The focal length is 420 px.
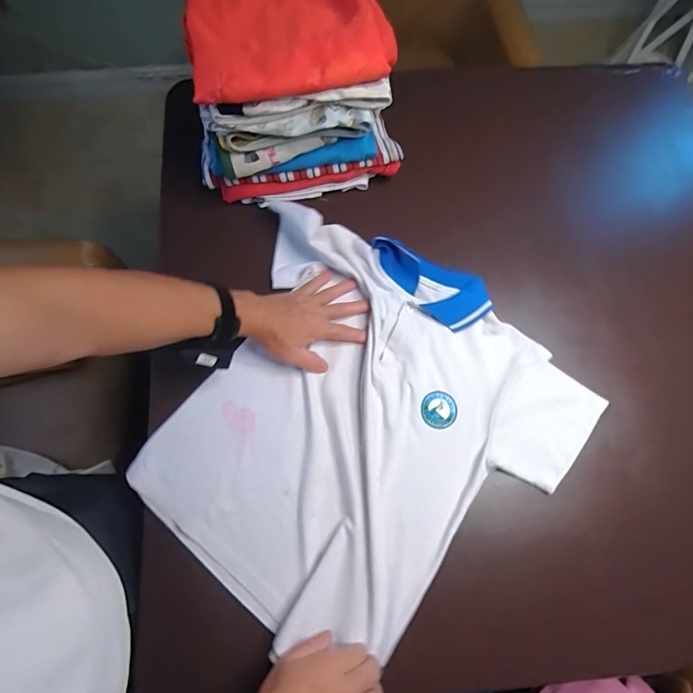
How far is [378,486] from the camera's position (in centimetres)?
56.0

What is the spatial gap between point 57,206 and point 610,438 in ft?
6.420

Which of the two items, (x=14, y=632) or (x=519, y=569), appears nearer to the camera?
(x=14, y=632)

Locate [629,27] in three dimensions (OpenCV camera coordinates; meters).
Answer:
(1.300, -1.468, 1.933)

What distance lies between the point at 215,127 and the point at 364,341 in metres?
0.353

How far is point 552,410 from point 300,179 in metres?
0.510

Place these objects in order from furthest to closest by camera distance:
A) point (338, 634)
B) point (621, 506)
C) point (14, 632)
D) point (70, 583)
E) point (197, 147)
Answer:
1. point (197, 147)
2. point (621, 506)
3. point (338, 634)
4. point (70, 583)
5. point (14, 632)

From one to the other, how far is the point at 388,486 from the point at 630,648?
1.101ft

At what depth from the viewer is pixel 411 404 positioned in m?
0.599

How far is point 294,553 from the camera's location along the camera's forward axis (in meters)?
0.536

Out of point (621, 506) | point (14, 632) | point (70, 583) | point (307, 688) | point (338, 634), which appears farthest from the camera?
point (621, 506)

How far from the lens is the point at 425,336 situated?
0.634 m

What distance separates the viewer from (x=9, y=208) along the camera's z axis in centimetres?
155.9

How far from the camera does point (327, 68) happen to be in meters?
0.515

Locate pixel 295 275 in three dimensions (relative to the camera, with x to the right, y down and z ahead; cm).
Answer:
(-7.8, -10.9, 64.1)

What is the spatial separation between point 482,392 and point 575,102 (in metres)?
0.595

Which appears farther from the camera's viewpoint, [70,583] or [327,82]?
[327,82]

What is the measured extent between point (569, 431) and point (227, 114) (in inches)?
24.77

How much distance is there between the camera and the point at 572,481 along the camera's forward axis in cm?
58.4

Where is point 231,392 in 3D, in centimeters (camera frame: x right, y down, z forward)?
(-16.4, 6.6, 60.2)

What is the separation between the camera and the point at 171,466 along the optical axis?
572mm

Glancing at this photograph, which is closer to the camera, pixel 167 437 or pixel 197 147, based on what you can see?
pixel 167 437

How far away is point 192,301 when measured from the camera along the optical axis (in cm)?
47.0
